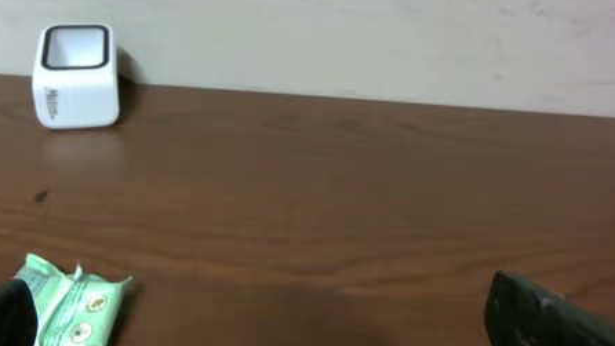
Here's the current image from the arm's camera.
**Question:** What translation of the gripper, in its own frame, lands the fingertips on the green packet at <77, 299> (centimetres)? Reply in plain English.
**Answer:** The gripper should go 10.6 cm to the left, 12.1 cm down and 13.4 cm forward.

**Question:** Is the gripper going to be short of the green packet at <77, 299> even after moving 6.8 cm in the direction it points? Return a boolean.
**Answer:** True

